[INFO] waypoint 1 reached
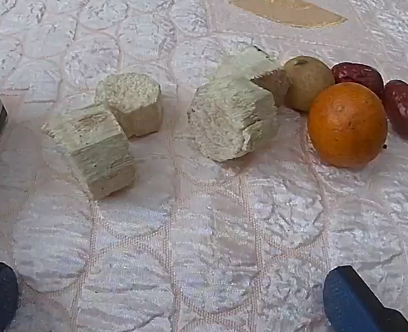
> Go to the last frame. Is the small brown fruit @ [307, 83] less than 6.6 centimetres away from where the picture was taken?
no
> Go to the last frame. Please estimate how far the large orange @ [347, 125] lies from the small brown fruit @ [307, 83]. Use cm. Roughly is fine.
3 centimetres
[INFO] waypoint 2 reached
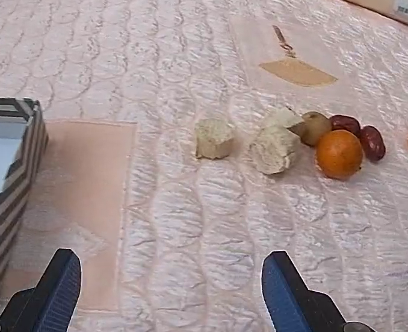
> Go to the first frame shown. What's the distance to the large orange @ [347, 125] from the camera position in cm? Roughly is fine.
13 centimetres
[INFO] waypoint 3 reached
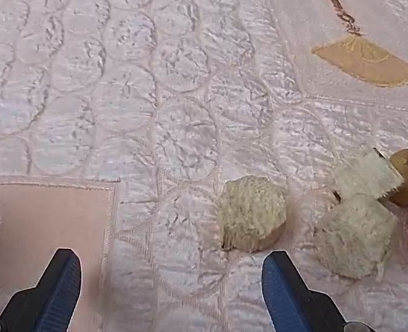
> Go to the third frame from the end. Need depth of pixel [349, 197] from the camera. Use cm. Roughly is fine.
14 centimetres
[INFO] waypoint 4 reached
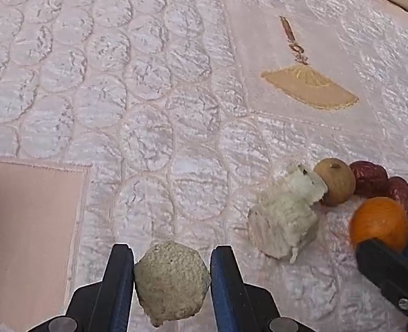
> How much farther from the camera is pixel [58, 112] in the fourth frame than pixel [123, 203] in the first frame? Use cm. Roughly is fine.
7 centimetres
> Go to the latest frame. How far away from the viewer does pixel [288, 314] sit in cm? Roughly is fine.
16 centimetres
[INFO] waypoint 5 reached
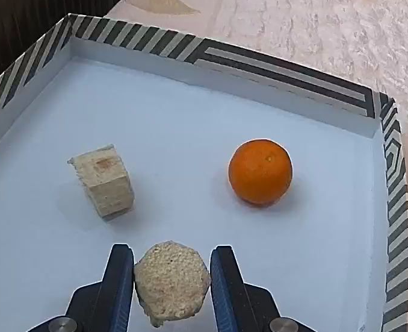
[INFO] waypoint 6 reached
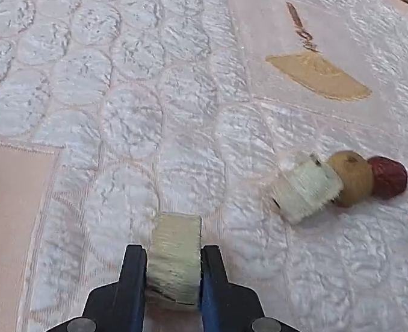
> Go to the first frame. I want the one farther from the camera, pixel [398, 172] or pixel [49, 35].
pixel [49, 35]
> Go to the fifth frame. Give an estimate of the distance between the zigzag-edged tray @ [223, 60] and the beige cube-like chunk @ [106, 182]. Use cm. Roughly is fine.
12 centimetres
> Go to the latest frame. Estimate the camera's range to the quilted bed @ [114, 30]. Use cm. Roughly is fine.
20 centimetres
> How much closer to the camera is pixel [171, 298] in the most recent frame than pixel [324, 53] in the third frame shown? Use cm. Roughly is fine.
9 centimetres
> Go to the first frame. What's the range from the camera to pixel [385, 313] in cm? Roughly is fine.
8 centimetres
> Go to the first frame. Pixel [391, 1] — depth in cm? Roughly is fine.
25 centimetres
